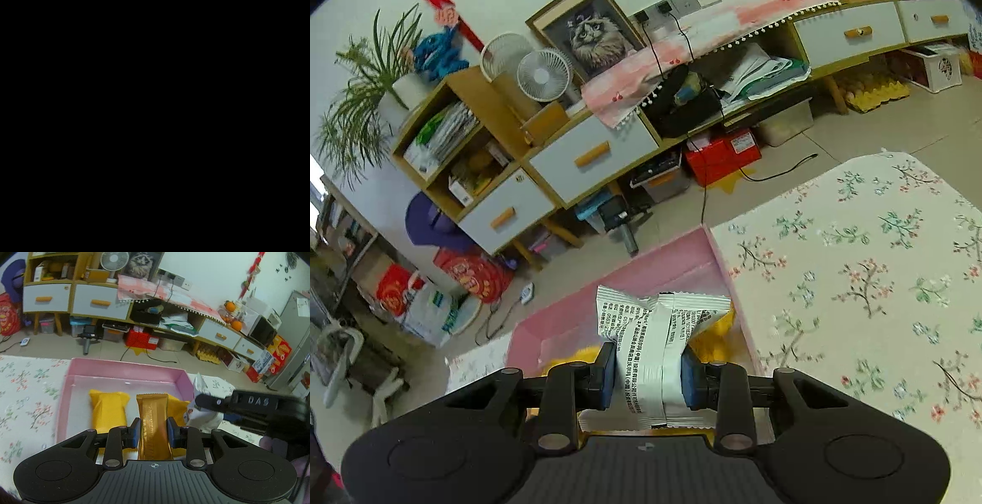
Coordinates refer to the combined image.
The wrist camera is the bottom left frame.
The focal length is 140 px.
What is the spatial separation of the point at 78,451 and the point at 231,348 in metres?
1.43

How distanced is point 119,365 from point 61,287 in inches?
30.24

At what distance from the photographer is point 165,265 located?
81.6 centimetres

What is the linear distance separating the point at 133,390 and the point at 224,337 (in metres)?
1.12

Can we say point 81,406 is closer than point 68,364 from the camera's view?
Yes

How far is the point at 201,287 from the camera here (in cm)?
100.2

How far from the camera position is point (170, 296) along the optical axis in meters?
0.80

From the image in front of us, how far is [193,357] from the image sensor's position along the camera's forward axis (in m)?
1.22

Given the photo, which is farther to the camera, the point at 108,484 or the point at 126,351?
the point at 126,351

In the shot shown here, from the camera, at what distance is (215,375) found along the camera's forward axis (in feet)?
3.81

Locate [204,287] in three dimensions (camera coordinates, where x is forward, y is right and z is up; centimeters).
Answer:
(99.8, 43.2, 86.1)

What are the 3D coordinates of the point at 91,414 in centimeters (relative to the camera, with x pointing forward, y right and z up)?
(22.6, -10.9, -4.9)

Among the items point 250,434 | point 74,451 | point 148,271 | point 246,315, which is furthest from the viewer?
point 246,315

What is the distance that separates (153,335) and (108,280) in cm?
50.0

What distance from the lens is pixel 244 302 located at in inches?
43.27

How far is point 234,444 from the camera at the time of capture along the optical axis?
7.2 centimetres

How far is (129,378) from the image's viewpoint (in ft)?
1.01
